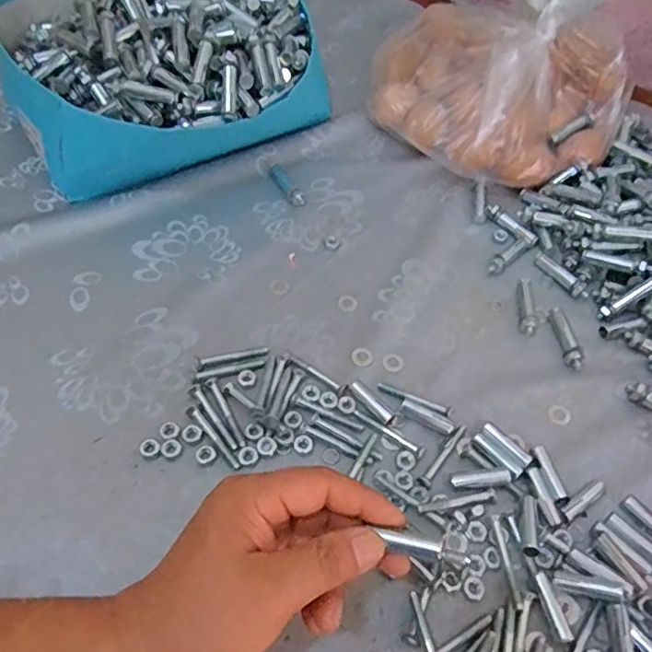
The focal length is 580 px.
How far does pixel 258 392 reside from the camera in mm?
416

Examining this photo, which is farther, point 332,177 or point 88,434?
point 332,177

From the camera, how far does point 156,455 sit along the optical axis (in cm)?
38.9

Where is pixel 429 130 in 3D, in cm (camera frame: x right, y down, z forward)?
(9.9, -18.6, 55.0)

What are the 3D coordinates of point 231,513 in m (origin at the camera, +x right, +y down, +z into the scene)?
(-0.044, 0.087, 0.269)

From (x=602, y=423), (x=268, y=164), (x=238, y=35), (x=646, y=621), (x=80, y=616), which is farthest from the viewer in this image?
(x=268, y=164)

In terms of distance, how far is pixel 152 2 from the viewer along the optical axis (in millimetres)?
524

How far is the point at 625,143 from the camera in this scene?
0.559 metres

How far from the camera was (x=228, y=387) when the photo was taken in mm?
416

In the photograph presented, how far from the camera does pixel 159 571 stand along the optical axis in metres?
0.270

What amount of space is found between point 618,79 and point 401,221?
25.7cm

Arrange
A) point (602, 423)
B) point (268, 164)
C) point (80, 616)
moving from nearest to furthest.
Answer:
point (80, 616), point (602, 423), point (268, 164)

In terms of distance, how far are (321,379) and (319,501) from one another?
15.3 centimetres

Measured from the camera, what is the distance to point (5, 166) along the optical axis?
0.535 meters

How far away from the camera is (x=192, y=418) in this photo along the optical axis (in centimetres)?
40.3

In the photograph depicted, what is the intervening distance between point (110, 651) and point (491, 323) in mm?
350

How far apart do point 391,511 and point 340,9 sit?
26.44 inches

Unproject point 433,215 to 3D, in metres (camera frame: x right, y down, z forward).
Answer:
(0.101, -0.104, 0.544)

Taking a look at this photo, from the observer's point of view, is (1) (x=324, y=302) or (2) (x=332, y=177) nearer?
(1) (x=324, y=302)

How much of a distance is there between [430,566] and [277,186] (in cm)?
35.5

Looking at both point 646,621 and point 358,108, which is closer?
point 646,621

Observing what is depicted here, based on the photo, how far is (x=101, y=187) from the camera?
1.673 feet

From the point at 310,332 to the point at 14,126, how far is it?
37.0 centimetres
